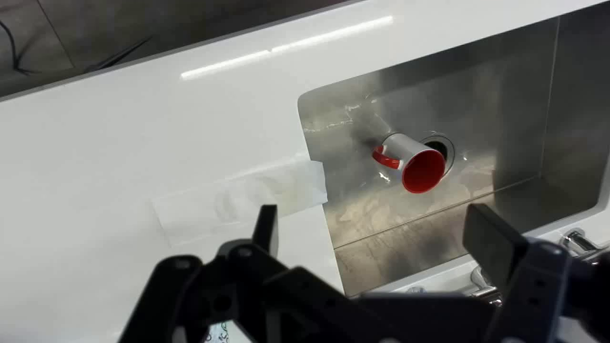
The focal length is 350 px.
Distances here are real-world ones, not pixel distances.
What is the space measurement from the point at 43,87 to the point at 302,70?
28.7 centimetres

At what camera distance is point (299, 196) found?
1.665 ft

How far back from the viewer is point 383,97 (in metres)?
0.664

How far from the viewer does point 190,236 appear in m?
0.495

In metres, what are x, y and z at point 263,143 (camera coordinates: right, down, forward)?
(-0.058, -0.040, 0.459)

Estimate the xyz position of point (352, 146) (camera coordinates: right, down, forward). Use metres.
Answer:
(0.090, -0.054, 0.696)

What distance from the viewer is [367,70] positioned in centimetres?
44.5

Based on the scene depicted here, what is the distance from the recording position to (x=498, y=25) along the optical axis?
0.459 metres

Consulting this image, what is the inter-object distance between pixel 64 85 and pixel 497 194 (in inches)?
33.55

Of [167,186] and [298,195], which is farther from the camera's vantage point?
[298,195]

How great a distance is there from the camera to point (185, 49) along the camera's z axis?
39.6 centimetres

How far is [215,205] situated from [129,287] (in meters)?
0.181

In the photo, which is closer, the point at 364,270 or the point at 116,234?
the point at 116,234

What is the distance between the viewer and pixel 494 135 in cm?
76.3

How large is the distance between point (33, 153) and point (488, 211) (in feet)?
1.528

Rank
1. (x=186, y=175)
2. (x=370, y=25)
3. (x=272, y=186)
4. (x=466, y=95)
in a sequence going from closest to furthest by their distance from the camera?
(x=370, y=25) < (x=186, y=175) < (x=272, y=186) < (x=466, y=95)

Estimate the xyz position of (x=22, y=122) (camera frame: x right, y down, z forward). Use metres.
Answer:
(-0.311, -0.056, 0.383)

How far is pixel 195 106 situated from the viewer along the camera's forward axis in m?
0.418

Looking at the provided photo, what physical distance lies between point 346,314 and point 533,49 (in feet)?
2.616

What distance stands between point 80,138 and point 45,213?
4.45 inches

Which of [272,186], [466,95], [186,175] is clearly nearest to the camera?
[186,175]

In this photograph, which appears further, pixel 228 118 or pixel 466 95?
pixel 466 95

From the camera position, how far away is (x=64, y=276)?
478 mm
